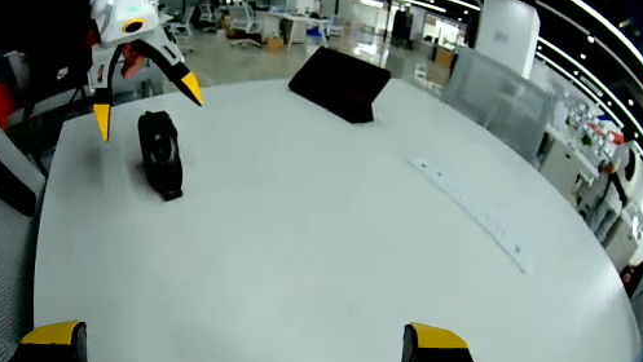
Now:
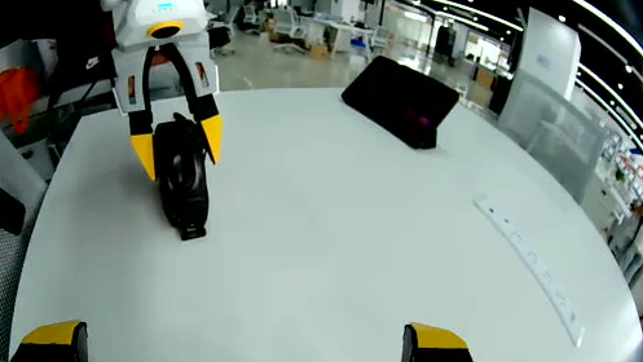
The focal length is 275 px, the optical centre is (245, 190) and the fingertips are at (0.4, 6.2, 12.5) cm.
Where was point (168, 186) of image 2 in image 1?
[152, 160]
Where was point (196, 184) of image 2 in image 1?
[171, 157]
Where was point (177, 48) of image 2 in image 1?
[149, 43]
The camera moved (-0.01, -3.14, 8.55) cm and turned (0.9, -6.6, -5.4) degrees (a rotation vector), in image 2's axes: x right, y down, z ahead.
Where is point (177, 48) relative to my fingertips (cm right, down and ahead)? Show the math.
Match in image 1: (149, 43)
Lens distortion: too large to triangulate
Estimated depth ≈ 22.1 cm
Right of the camera ≈ -6.1 cm
Down from the camera ≈ -13.0 cm
From the fingertips = (right, down, depth) − fingertips = (-6.1, -13.0, 22.1) − (0.4, 6.2, 12.5) = (-6.5, -19.2, 9.6) cm
Between the fingers? no
